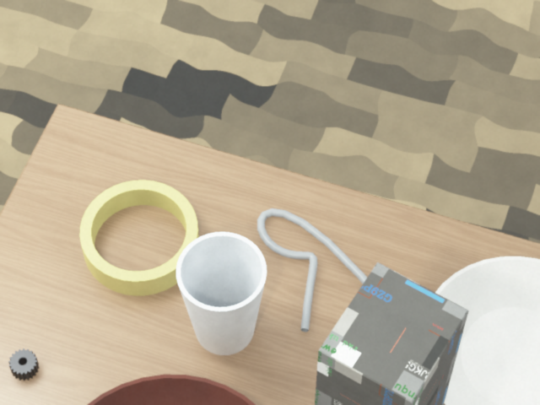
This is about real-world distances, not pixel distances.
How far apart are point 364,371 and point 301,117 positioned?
1.365 m

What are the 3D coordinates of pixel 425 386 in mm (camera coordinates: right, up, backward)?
(96, -113, -850)

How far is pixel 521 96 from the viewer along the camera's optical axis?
2206mm

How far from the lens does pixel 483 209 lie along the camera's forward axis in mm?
2094

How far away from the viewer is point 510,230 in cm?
207.4

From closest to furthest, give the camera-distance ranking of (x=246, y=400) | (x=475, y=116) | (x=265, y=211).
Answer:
1. (x=246, y=400)
2. (x=265, y=211)
3. (x=475, y=116)

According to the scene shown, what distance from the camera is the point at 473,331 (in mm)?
1075

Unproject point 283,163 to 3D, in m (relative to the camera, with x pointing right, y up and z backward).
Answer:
(0.020, 0.061, -2.138)

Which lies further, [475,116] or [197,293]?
[475,116]

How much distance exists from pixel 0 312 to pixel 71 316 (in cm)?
5.6

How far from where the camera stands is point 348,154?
2.146 meters

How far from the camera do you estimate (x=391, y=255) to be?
111.5 centimetres

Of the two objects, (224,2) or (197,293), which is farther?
(224,2)

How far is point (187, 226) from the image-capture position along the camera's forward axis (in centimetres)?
110.1

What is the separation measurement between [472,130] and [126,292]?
3.861 feet

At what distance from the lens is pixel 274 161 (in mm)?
2140

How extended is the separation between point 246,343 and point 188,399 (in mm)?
78
